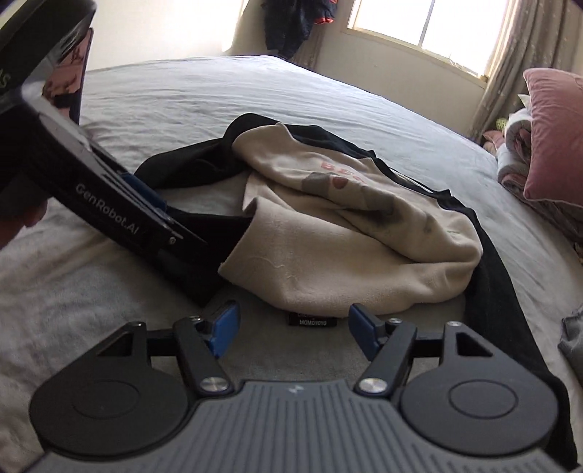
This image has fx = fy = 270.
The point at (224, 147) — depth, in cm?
The point at (224, 147) sits about 28.7 cm away.
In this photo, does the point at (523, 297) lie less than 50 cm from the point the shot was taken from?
yes
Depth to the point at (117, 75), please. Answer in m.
Its depth is about 0.657 m.
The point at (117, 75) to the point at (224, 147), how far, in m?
Straight line: 0.803 m.
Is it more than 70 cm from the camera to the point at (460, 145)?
yes
